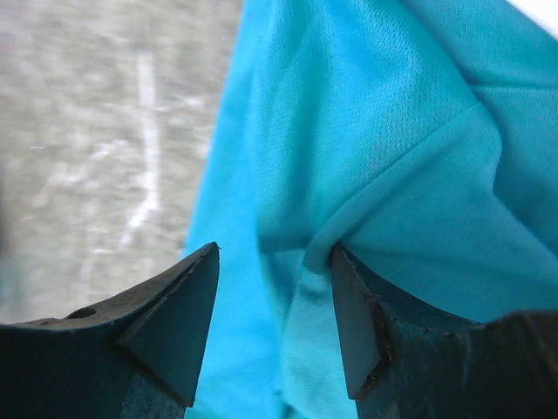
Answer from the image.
<question>How far into the scene is the point at (x=36, y=301), counting from the camera? Use cm.</question>
<answer>42.7</answer>
<question>How far into the scene is the point at (x=161, y=260), counting from the camera? Use cm.</question>
<answer>25.4</answer>
<question>How far into the scene is the point at (x=377, y=68), counting from the camera? Use cm.</question>
<answer>11.7</answer>
<question>How far into the scene is the point at (x=3, y=301), counting from the camera? Use cm.</question>
<answer>50.1</answer>
